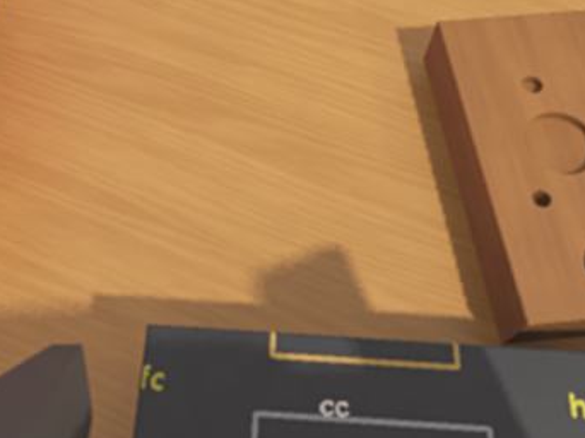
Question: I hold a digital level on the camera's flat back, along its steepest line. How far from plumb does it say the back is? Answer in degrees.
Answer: 65

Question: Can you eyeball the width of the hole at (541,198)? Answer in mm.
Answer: 6

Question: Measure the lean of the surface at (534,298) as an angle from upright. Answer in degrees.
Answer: 90

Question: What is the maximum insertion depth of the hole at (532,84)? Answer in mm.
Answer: 3

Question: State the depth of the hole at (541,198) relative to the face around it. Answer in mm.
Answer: 6

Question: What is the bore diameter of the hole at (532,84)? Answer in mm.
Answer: 7

